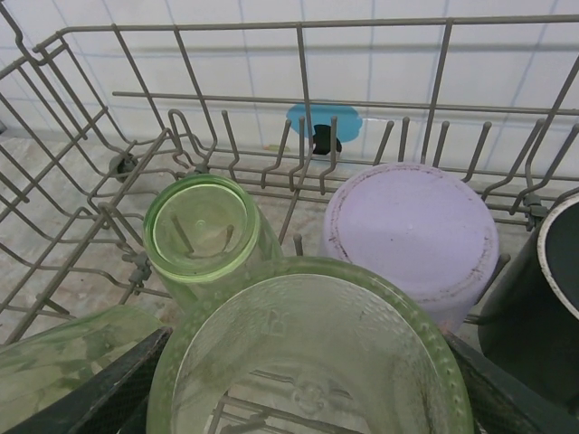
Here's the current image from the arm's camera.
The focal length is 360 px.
### What's the distance from my viewpoint to point column 52, row 231?
39.4 cm

### How much further from the camera does point column 23, row 100 appear to be than point column 175, row 80?
10.3 cm

### How far does point column 537, row 191 lie from the point of view of this shot?
33.4 cm

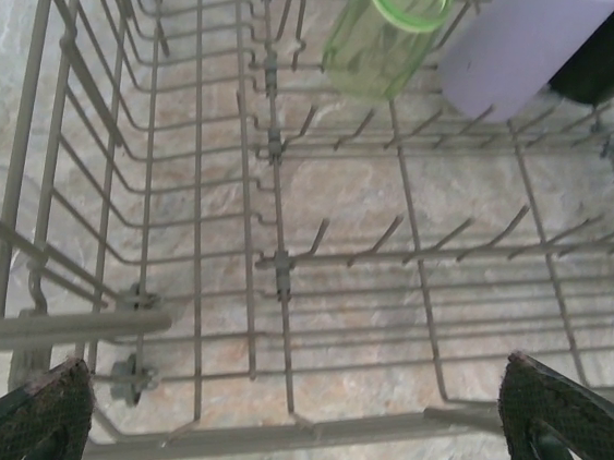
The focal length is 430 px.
### What's the distance from my viewpoint to point column 20, row 57?
40.7 cm

### How much further from the camera does point column 338, row 128 appear to be than point column 15, row 258?
8.0 cm

### How far does point column 605, row 311 lie from the point of view of this shot?
37.5 cm

